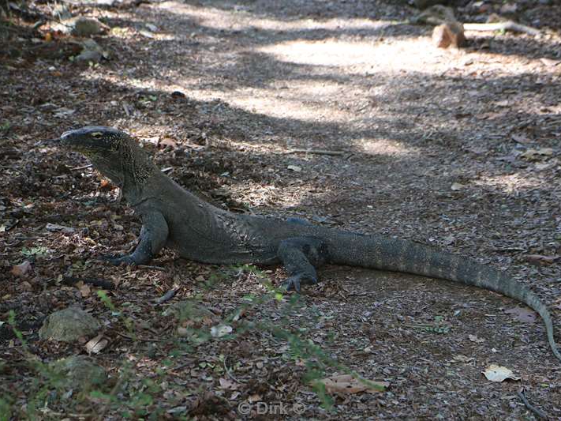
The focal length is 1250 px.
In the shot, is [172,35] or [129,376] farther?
[172,35]

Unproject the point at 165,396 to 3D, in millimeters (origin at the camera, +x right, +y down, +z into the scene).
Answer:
(-556, 899, 6048)

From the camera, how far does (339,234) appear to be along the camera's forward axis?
1013 cm

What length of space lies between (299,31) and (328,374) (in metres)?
19.0

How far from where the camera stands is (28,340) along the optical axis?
22.7 ft

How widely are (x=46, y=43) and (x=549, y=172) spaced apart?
9.08m

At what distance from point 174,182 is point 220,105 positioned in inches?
284

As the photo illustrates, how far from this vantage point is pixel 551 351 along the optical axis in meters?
7.73

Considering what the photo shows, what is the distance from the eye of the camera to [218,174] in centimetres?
1298

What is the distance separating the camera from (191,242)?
1001 centimetres

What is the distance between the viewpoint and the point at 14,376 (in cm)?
622

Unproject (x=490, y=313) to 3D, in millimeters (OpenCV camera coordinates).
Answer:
(1457, 712, 8702)

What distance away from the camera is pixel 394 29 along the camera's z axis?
943 inches

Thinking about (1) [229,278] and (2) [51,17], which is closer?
(1) [229,278]

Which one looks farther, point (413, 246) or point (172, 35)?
point (172, 35)

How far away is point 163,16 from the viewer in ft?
86.6

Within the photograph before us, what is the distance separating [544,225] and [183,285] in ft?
11.9

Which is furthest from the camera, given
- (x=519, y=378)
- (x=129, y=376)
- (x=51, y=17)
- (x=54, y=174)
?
(x=51, y=17)

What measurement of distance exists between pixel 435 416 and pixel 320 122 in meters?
10.9

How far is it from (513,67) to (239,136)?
5154 millimetres

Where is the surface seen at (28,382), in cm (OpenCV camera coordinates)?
(-123, 84, 611)

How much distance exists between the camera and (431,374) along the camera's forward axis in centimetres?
707

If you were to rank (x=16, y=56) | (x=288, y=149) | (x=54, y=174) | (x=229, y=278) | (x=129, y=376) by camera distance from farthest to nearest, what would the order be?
(x=16, y=56)
(x=288, y=149)
(x=54, y=174)
(x=229, y=278)
(x=129, y=376)
